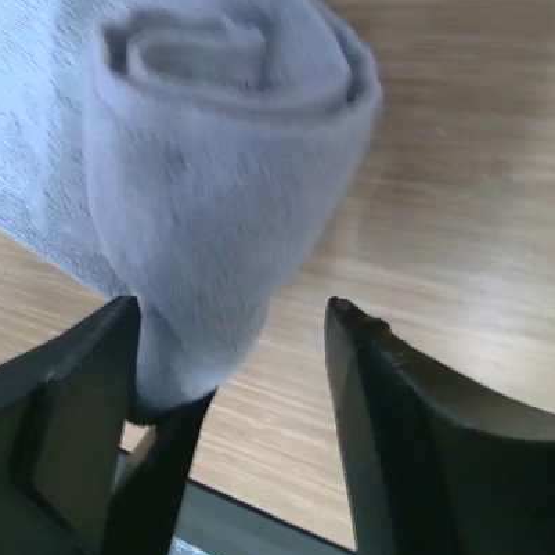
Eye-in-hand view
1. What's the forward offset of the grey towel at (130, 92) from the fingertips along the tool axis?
2 cm
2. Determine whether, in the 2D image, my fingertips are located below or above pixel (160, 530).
above
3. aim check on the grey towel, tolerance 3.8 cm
no
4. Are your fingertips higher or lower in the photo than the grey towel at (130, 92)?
lower
